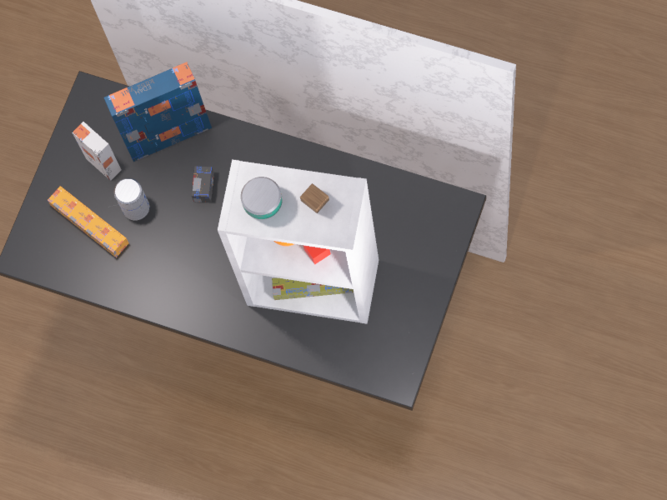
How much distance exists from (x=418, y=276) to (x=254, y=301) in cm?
39.1

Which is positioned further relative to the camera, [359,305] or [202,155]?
[202,155]

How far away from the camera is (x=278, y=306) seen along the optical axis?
14.402ft

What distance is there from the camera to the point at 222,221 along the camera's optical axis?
3.91 m

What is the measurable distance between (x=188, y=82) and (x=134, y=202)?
322mm

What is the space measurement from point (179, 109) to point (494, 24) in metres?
1.54

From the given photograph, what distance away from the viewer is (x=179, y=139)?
4546mm

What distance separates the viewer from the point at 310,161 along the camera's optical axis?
4.52 meters

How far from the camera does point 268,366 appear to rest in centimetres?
534.1

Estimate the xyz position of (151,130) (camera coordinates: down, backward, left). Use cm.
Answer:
(-28.3, -443.3, 43.1)

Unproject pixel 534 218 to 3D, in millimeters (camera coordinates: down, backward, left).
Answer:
(-91, -5426, -584)

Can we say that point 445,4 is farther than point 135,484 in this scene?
Yes

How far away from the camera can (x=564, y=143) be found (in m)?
5.49

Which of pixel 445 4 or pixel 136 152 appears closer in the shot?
pixel 136 152

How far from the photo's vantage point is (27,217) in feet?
14.84

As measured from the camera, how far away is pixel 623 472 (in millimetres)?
5172

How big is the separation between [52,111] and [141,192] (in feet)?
4.39

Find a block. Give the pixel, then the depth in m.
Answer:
(314, 198), 3.883 m
